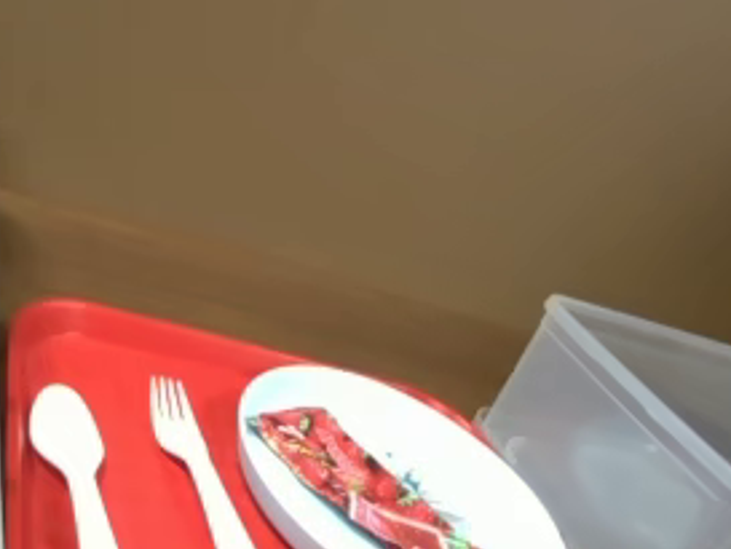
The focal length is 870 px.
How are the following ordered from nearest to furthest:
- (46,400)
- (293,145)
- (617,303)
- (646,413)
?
(46,400) → (646,413) → (293,145) → (617,303)

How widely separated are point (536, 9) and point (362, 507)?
1.309 ft

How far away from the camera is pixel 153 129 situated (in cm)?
59.7

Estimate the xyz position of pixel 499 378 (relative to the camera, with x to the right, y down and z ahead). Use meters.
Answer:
(0.098, 0.081, 0.697)

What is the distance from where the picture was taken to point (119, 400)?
16.40 inches

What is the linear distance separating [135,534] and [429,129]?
0.42m

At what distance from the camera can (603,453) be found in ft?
1.65

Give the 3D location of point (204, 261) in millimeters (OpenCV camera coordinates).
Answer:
(-117, -10, 623)

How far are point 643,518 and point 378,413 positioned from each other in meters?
0.15

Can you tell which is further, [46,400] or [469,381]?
[469,381]

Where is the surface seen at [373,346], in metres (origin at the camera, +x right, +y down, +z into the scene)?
(0.003, 0.052, 0.634)

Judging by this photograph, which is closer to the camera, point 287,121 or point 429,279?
point 287,121

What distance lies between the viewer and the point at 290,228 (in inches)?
26.69

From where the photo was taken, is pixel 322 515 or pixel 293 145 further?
pixel 293 145

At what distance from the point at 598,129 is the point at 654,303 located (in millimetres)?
201

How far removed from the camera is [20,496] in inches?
12.14

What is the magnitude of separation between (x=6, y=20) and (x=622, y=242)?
53.5 centimetres

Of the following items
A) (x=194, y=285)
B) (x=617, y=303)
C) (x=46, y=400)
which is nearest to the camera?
(x=46, y=400)

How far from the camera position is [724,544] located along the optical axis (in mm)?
440

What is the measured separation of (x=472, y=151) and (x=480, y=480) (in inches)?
11.25

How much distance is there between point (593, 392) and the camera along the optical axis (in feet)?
1.68

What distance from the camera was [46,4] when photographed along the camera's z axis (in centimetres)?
53.0

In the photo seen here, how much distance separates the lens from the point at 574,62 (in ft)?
2.29
